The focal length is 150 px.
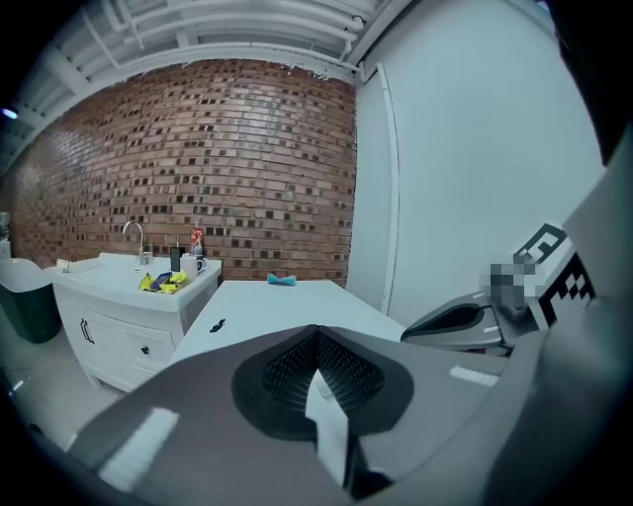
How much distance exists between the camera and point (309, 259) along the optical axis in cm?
96.6

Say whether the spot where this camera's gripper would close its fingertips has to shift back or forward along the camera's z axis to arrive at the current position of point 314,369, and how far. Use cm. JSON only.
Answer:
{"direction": "back", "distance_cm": 1.8}

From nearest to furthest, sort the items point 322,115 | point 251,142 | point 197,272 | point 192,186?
point 197,272 → point 192,186 → point 251,142 → point 322,115

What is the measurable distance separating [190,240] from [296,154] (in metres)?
0.839

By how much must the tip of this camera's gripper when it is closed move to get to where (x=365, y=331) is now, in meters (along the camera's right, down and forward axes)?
(0.130, 0.170, 0.268)

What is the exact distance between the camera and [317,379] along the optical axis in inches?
8.36

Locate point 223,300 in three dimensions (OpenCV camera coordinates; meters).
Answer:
(-0.333, 0.174, 0.468)

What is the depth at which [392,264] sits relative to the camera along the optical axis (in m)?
0.663

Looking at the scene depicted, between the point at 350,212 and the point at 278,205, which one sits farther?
the point at 350,212

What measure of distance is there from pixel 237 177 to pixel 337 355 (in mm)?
978

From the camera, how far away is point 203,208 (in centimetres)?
72.4

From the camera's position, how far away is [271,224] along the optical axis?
0.866 m

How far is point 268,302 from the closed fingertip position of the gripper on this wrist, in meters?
0.460

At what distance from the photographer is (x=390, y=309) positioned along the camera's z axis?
670mm

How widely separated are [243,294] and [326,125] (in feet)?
3.987

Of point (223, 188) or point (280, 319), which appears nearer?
point (280, 319)

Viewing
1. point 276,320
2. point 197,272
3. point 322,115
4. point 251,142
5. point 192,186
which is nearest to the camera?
point 276,320

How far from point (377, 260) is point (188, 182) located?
46.74 inches

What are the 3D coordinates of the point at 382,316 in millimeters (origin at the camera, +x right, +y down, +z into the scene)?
(226, 222, 465)

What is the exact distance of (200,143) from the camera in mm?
656

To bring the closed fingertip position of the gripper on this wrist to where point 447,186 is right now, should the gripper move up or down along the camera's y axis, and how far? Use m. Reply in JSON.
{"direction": "up", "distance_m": 0.303}

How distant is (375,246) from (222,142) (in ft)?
3.672

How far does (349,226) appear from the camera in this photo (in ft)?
3.396

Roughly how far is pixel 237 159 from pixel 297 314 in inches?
35.93

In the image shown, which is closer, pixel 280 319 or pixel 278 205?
pixel 280 319

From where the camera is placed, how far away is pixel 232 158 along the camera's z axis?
74.1 cm

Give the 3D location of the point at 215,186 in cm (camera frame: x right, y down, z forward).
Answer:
(-58.9, -38.6, 73.1)
